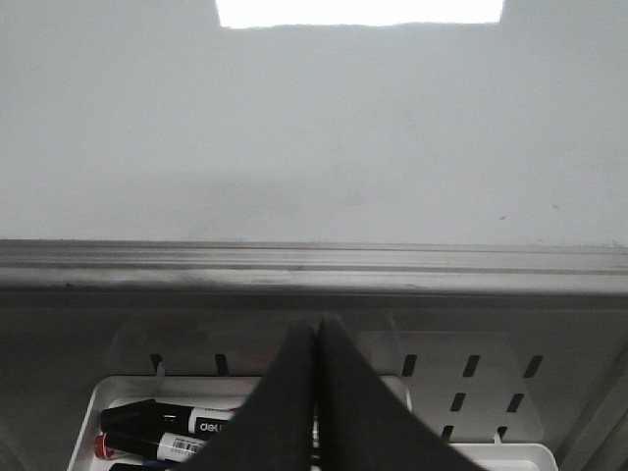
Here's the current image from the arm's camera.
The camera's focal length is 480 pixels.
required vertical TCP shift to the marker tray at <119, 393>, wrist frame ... 14.7 cm down
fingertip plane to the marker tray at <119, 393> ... 16.5 cm
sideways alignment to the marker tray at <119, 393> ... 13.0 cm left
